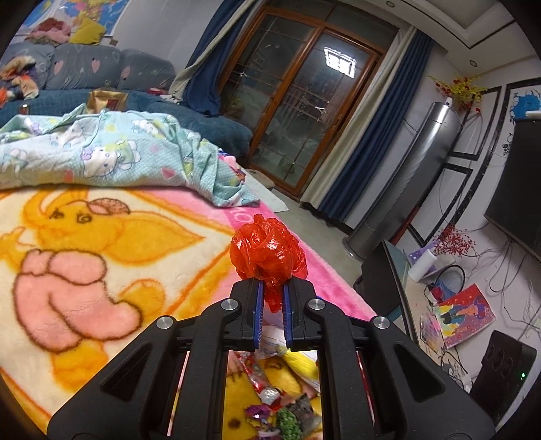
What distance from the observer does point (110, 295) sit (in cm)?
17.0

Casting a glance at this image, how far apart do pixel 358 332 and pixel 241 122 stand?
2.76 m

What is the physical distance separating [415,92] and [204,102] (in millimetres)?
2423

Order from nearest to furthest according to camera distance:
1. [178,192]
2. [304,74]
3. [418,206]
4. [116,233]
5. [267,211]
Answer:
[116,233] < [178,192] < [267,211] < [418,206] < [304,74]

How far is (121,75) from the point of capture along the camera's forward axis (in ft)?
5.01

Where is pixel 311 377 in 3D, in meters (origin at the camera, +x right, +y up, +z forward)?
(0.046, -0.181, 0.178)

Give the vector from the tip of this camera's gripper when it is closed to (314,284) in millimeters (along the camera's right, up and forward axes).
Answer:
(84, -95, 243)

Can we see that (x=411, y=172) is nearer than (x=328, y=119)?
Yes

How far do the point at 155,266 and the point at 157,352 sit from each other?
22.6cm

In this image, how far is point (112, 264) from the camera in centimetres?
20.2

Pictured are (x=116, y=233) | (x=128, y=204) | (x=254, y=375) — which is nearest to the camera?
(x=254, y=375)

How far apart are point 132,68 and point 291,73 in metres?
1.97

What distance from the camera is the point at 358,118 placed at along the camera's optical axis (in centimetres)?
179.0

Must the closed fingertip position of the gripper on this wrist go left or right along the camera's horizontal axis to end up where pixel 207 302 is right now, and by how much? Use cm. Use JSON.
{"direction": "left", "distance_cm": 7.9}

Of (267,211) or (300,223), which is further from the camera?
(300,223)

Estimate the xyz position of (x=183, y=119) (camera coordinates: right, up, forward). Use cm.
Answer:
(-74.0, 82.1, 153.4)

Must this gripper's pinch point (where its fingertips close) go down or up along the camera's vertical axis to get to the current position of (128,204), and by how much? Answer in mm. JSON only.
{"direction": "up", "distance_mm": 54}

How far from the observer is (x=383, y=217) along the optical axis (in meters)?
1.74

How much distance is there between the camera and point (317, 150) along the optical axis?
7.567 ft

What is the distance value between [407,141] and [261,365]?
7.826 feet

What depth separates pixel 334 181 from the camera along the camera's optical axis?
2.04m

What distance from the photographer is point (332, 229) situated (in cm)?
223.1

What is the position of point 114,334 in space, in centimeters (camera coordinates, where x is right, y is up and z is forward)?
(-15.7, -12.0, 13.9)

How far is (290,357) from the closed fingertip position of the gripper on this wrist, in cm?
13.8

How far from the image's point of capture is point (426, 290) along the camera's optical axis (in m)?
0.93

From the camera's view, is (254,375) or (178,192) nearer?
(254,375)

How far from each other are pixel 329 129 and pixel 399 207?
1.17m
